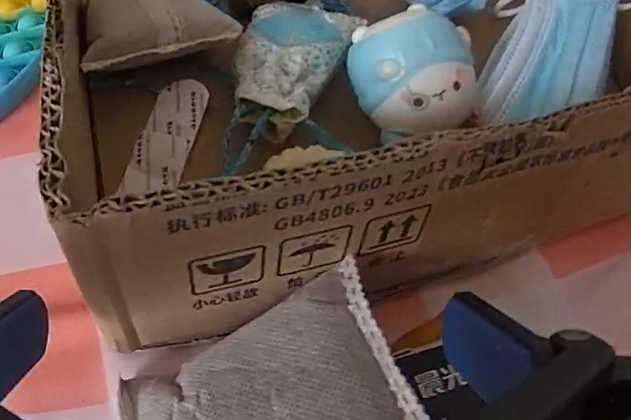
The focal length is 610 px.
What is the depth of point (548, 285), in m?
0.208
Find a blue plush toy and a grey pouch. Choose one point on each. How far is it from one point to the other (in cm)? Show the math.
Blue plush toy: at (412, 79), depth ≈ 20.4 cm
Grey pouch: at (155, 22), depth ≈ 22.8 cm
Offset across the image ≈ 9.5 cm
Depth offset = 22.8 - 20.4 = 2.4 cm
Distance = √(offset across the image² + depth offset²) = √(9.5² + 2.4²) = 9.8 cm
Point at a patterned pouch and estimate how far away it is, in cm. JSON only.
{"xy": [290, 55], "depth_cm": 22.6}
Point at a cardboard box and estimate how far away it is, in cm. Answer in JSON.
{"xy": [416, 226], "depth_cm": 17.1}
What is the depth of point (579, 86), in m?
0.217
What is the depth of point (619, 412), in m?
0.077
